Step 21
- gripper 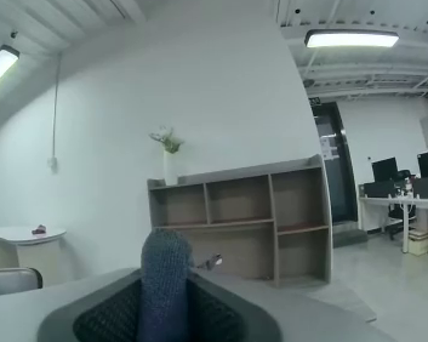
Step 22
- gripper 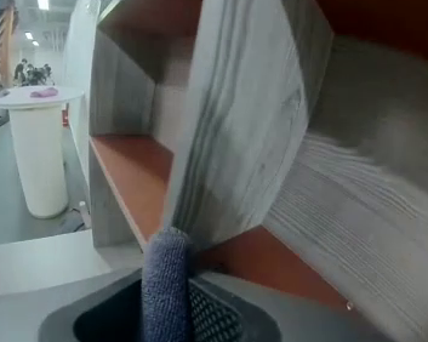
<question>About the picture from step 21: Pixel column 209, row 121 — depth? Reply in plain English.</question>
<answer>Its depth is about 1.064 m.</answer>
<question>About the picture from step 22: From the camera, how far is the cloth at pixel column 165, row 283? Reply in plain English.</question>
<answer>0.079 m.</answer>
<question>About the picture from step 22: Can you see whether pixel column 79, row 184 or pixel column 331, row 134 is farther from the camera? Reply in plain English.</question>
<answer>The more distant is pixel column 79, row 184.</answer>
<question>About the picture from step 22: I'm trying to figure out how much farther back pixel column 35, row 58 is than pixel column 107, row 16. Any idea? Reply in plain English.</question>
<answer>2.554 m.</answer>
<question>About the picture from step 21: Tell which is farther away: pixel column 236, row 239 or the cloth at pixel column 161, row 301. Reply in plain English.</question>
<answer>Pixel column 236, row 239 is the farther one.</answer>
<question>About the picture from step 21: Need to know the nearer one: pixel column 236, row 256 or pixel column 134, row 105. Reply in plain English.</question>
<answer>Pixel column 236, row 256 sits closer.</answer>
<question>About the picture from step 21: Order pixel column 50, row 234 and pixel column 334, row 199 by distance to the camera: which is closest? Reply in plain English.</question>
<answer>Pretty sure it's pixel column 50, row 234.</answer>
